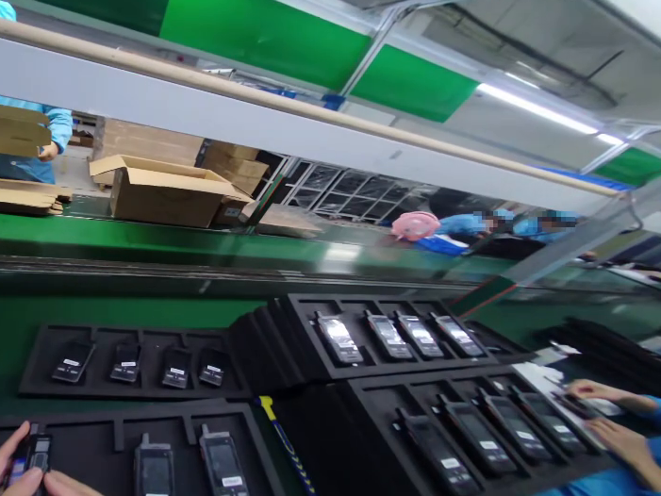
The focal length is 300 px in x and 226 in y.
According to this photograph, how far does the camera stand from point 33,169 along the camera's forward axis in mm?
1026

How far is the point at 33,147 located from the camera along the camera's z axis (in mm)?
849

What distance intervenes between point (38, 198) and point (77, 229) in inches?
10.50

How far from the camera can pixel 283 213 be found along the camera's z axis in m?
1.832

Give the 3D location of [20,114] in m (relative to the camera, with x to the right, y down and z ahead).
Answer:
(-1.028, -0.691, 0.759)

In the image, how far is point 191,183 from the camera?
1156mm

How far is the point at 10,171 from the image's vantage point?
2.985ft

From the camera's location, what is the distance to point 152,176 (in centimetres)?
105.9

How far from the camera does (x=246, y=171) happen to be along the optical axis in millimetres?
3825

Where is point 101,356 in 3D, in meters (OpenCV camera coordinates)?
(-0.428, 0.310, 0.500)

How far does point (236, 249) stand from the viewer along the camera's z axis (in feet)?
5.544

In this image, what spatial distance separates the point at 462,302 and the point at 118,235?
3.634 feet

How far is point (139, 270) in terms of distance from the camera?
888mm

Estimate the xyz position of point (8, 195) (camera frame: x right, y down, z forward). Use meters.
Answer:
(-1.196, -0.319, 0.811)
